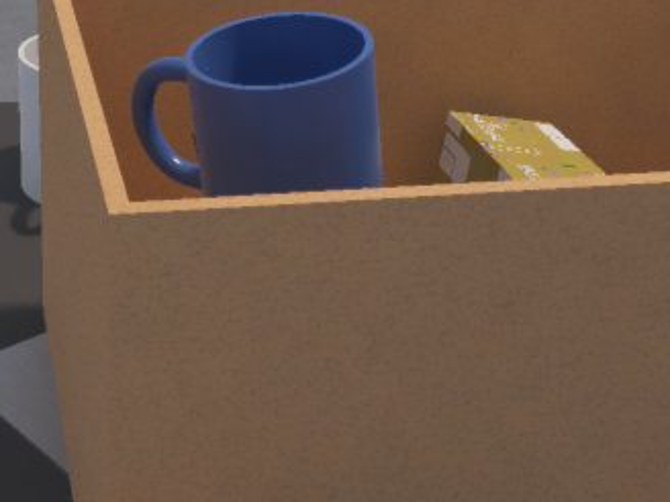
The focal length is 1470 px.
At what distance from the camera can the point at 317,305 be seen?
0.499m

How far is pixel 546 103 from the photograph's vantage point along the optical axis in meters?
0.828

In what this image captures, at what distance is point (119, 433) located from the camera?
19.85 inches

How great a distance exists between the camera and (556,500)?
57.0 cm

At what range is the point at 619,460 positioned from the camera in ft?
1.864

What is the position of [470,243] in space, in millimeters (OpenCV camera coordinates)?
(46, -3, 503)

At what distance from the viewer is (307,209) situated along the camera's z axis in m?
0.479

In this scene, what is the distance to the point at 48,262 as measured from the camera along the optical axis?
75.9cm

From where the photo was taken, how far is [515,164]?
0.738 metres

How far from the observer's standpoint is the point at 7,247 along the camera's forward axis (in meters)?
0.878
